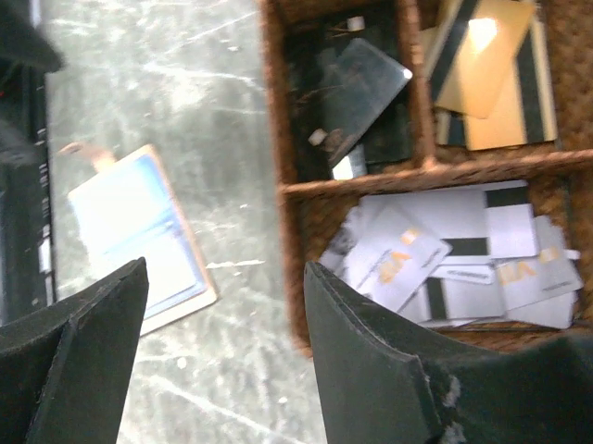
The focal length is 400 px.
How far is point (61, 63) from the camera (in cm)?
28.3
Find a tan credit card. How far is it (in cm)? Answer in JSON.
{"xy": [481, 32], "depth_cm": 29.1}
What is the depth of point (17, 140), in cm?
21.5
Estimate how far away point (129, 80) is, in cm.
39.4
